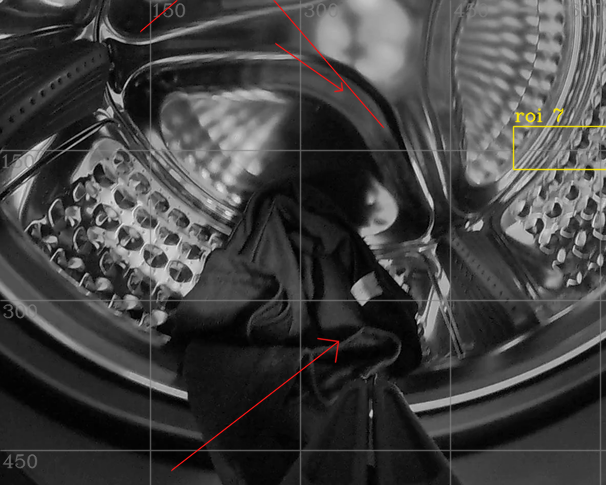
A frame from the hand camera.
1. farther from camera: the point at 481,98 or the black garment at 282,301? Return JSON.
{"value": "point at 481,98"}
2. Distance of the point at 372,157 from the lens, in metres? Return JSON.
{"value_m": 0.249}
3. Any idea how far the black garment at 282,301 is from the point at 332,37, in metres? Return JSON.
{"value_m": 0.196}
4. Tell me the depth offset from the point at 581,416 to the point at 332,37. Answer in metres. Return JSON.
{"value_m": 0.106}
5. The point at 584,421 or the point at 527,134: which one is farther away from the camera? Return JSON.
{"value": "point at 527,134"}
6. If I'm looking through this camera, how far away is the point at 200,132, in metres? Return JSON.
{"value_m": 0.252}
